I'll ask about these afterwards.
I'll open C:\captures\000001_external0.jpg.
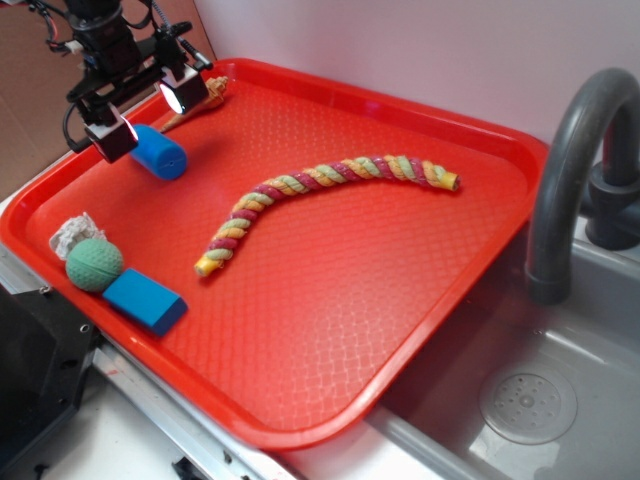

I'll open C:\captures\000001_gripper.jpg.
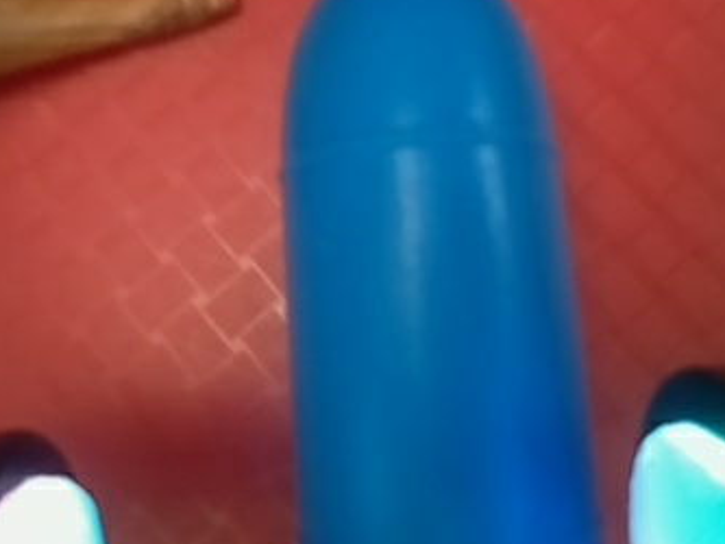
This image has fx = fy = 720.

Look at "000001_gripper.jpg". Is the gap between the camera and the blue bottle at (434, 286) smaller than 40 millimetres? No.
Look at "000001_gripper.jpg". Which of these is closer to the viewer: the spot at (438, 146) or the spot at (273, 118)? The spot at (438, 146) is nearer the lens.
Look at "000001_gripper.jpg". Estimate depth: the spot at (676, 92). Its depth is about 110 millimetres.
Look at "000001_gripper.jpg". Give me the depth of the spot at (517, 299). Around 82 millimetres.
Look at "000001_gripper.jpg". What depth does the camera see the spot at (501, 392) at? About 81 millimetres.
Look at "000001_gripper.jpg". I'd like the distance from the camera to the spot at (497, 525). 79 millimetres.
